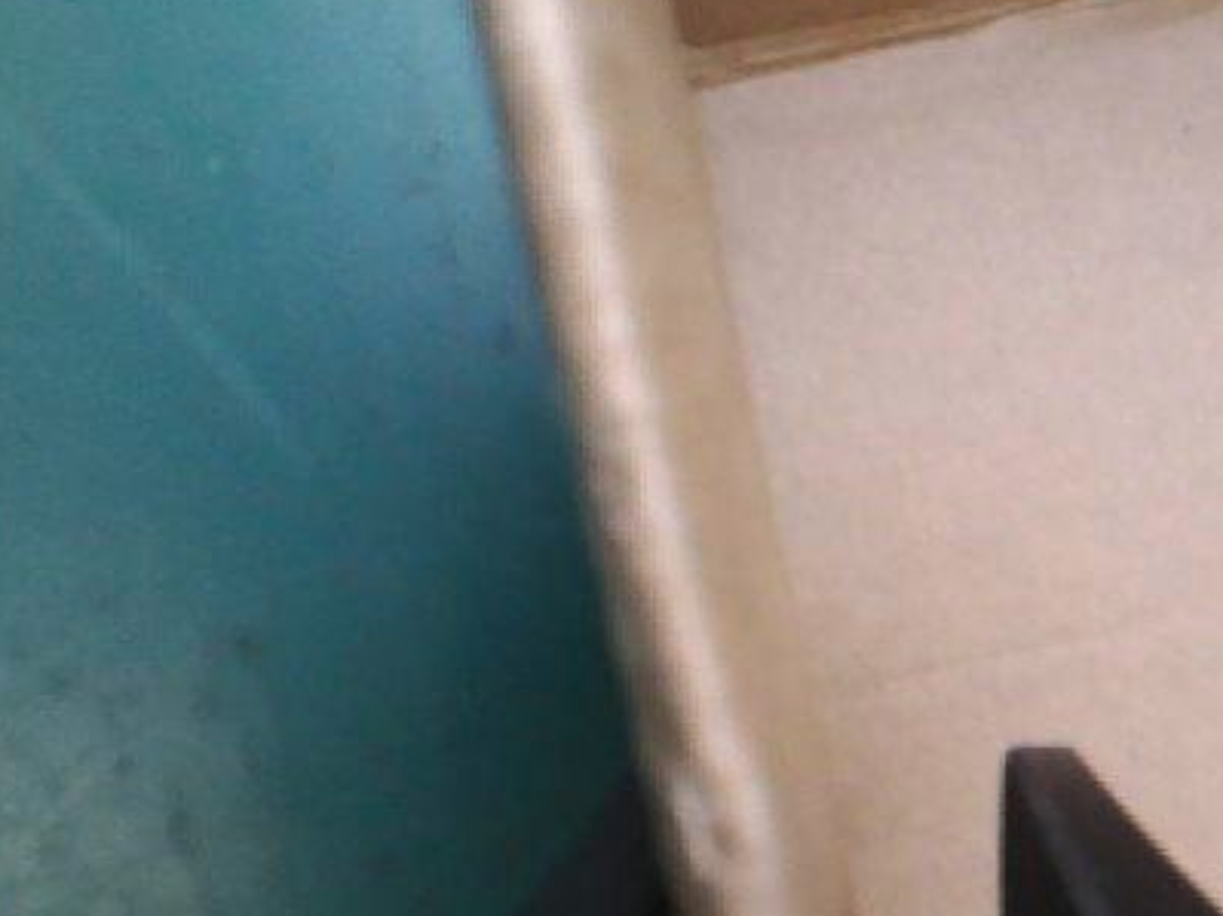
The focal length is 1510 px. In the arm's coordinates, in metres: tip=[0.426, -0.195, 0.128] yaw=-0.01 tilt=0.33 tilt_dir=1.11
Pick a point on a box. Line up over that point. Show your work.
Box: pixel (1193, 286)
Where the gripper would land: (789, 733)
Error right in the image ≈ 0.047 m
Error up in the image ≈ 0.047 m
Image right, in the arm's axes = (cos(yaw), sin(yaw)) = (cos(-0.01), sin(-0.01)) = (1.000, -0.010)
Image up, in the arm's axes = (-sin(yaw), cos(yaw)) = (0.010, 1.000)
Move = error right * image right + error up * image up = 0.047 * (1.000, -0.010) + 0.047 * (0.010, 1.000) = (0.047, 0.047) m
Goal = tip + move = (0.426, -0.195) + (0.047, 0.047) = (0.473, -0.148) m
Length of the move = sqrt(0.047^2 + 0.047^2) = 0.066 m
Lined up before moving (within 0.02 m)? 0.066 >= 0.02, so no
